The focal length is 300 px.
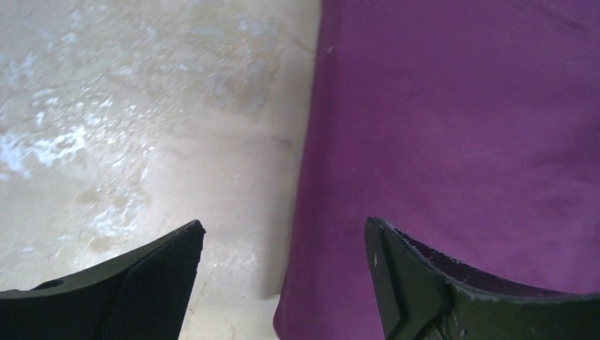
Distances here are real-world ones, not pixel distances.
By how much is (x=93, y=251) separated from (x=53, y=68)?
131 mm

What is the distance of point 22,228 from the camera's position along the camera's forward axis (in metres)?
0.209

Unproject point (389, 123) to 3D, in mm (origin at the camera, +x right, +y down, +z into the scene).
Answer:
(76, -44, 271)

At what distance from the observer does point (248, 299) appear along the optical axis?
27.2cm

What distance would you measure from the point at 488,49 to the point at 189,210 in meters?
0.302

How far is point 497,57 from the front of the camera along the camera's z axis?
28.2 centimetres

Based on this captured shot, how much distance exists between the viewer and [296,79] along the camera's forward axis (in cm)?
25.2

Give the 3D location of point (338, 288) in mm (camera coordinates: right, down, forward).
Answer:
(31, 108, 283)

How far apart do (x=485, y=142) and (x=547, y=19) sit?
0.129 meters

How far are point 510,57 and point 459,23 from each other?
0.062m

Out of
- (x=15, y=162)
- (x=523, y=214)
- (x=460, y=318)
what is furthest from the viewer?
(x=523, y=214)

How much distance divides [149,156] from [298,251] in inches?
5.75

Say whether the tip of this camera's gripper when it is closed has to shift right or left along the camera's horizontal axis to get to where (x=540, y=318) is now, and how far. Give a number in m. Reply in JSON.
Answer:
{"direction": "right", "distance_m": 0.045}

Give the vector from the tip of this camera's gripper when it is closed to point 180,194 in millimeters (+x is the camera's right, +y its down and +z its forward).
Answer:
(-90, -7, 90)

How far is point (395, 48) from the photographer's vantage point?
26.2 cm

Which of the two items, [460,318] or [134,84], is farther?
[134,84]

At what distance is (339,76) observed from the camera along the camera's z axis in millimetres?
256

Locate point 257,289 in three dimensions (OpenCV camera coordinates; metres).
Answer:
(-0.043, 0.105, 0.273)

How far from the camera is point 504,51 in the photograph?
28.2 cm

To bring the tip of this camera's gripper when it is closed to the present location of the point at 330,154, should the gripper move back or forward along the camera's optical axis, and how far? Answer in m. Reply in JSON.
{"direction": "forward", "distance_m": 0.116}

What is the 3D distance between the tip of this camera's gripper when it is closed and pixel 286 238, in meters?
0.130

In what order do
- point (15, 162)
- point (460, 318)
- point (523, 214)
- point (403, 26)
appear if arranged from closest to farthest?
point (460, 318) < point (15, 162) < point (403, 26) < point (523, 214)

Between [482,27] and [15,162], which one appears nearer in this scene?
[15,162]

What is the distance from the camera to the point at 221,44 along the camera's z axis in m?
0.229

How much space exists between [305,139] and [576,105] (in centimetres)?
27.5

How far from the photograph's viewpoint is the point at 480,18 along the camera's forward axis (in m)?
0.274
